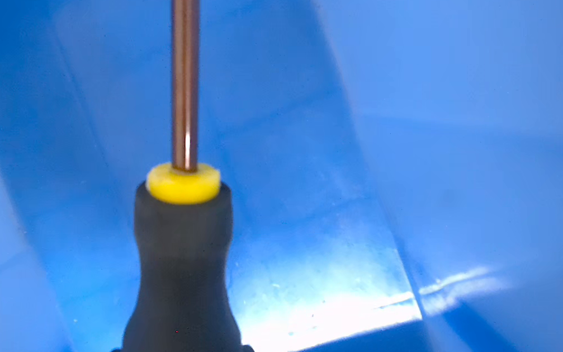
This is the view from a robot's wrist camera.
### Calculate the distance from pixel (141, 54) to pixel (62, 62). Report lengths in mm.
About 28 millimetres

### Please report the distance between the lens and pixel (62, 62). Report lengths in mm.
About 110 millimetres

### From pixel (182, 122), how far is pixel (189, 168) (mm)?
About 9 millimetres

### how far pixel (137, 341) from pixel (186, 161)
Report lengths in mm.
About 33 millimetres

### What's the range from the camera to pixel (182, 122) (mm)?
About 76 millimetres

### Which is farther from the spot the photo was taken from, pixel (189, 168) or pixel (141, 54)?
Pixel (141, 54)

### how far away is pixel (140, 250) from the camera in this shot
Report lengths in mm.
About 71 millimetres

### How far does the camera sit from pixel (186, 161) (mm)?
About 77 millimetres

